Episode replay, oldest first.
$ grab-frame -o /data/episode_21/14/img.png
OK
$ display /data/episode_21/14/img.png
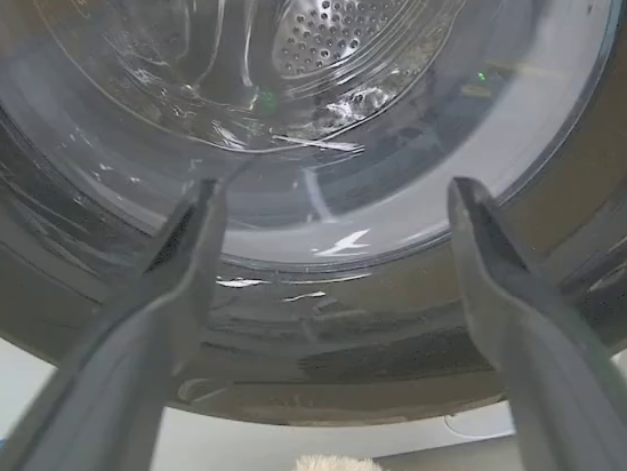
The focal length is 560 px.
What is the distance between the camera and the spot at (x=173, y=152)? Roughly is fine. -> 0.36m or so.
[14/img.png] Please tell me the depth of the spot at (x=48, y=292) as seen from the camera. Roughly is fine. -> I'd estimate 0.33m.
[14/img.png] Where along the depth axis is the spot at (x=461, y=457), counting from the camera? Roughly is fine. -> That's 0.59m.
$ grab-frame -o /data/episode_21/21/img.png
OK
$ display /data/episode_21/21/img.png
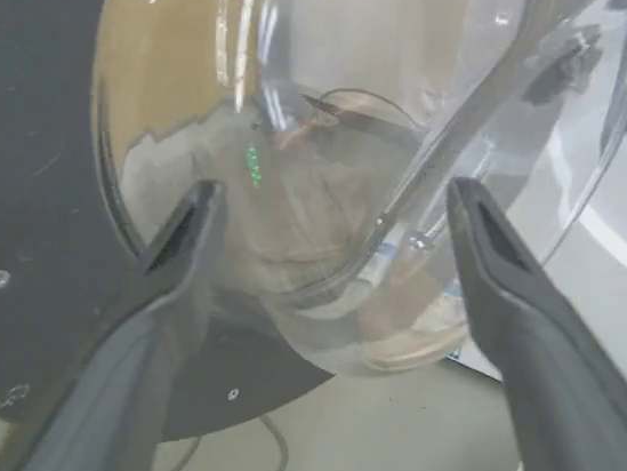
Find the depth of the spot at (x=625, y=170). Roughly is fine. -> Estimated at 0.50m.
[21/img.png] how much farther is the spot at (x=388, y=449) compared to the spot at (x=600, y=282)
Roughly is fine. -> Something like 0.12m.
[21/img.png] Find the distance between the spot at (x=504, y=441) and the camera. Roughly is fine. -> 0.67m, roughly.
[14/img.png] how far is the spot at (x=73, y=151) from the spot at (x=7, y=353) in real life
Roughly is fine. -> Roughly 0.17m in a straight line.
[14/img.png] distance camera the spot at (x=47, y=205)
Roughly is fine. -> About 0.33m from the camera.
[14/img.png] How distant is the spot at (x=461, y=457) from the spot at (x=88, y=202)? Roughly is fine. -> Just about 0.45m.
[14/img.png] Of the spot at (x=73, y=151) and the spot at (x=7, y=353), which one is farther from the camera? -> Looks like the spot at (x=7, y=353).
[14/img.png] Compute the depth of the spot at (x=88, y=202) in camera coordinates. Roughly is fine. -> About 0.34m from the camera.
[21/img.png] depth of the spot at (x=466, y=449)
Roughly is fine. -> 0.67m.
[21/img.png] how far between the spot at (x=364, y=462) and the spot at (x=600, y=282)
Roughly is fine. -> Roughly 0.33m.
